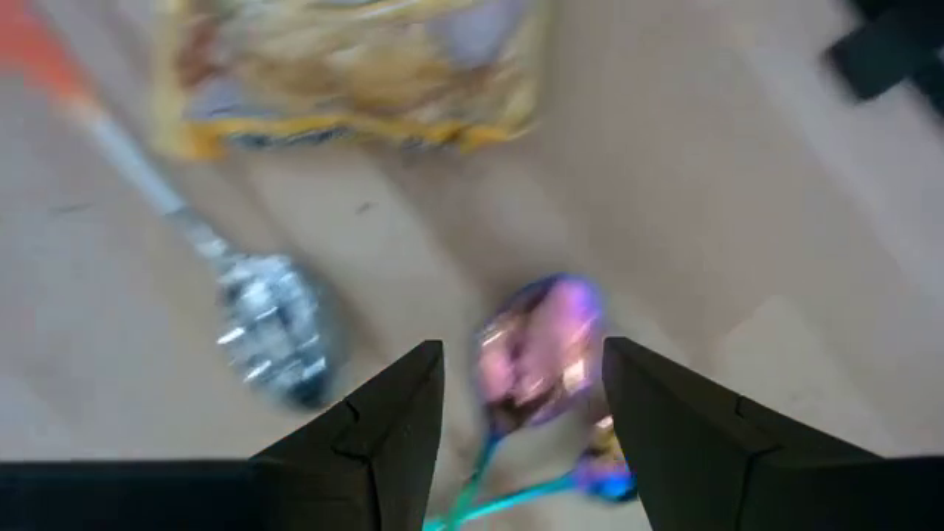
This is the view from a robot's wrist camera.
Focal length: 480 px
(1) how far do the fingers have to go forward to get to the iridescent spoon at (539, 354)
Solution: 0.048 meters
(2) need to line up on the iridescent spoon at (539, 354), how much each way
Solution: 0.011 meters to the right, 0.028 meters down
